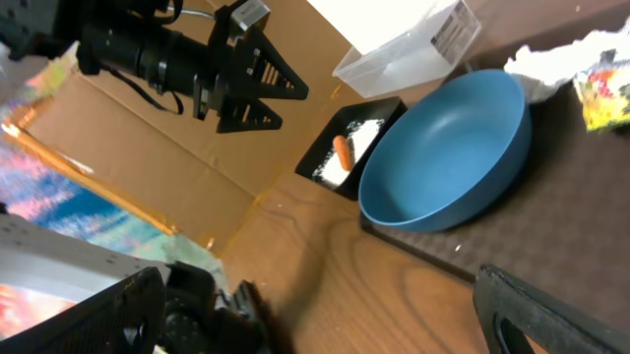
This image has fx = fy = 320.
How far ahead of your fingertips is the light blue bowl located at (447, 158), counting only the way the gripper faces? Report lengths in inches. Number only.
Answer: 10.8
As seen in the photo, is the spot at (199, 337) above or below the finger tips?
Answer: below
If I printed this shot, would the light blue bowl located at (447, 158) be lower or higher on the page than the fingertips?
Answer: higher
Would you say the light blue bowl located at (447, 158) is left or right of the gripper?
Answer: right
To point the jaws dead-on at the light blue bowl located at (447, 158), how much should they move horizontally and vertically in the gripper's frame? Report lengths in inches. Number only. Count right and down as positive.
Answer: (6.1, 2.6)
